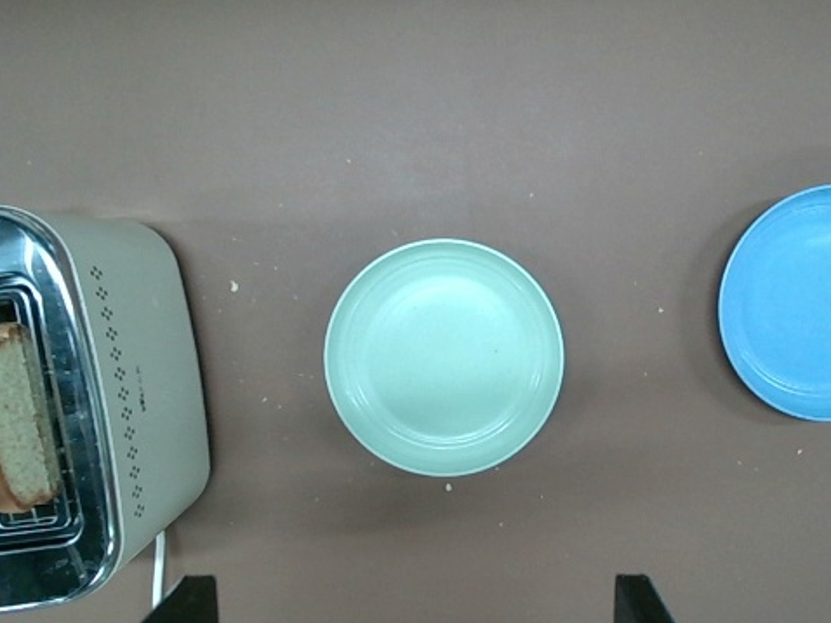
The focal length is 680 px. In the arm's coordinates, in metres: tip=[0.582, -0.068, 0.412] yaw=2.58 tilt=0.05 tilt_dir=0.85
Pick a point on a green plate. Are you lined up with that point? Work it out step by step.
Green plate: pixel (445, 340)
Where the gripper would land: (453, 342)
Error right in the image: about -0.006 m
Error up in the image: about 0.001 m
Image right, in the arm's axes = (cos(yaw), sin(yaw)) = (cos(2.58), sin(2.58)) = (-0.846, 0.533)
Image up, in the arm's axes = (-sin(yaw), cos(yaw)) = (-0.533, -0.846)
Move = error right * image right + error up * image up = -0.006 * (-0.846, 0.533) + 0.001 * (-0.533, -0.846) = (0.005, -0.004) m
Goal = tip + move = (0.582, -0.068) + (0.005, -0.004) = (0.587, -0.072) m
Distance to move = sqrt(0.005^2 + (-0.004)^2) = 0.006 m
Lined up (within 0.02 m)? 0.006 < 0.02, so yes
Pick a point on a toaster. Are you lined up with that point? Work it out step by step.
Toaster: pixel (94, 284)
Where the gripper would land: (453, 342)
Error right in the image: about -0.223 m
Error up in the image: about 0.062 m
Image right, in the arm's axes = (cos(yaw), sin(yaw)) = (cos(2.58), sin(2.58)) = (-0.846, 0.533)
Image up, in the arm's axes = (-sin(yaw), cos(yaw)) = (-0.533, -0.846)
Move = error right * image right + error up * image up = -0.223 * (-0.846, 0.533) + 0.062 * (-0.533, -0.846) = (0.156, -0.171) m
Goal = tip + move = (0.582, -0.068) + (0.156, -0.171) = (0.738, -0.239) m
Distance to move = sqrt(0.156^2 + (-0.171)^2) = 0.231 m
Lined up (within 0.02 m)? 0.231 >= 0.02, so no
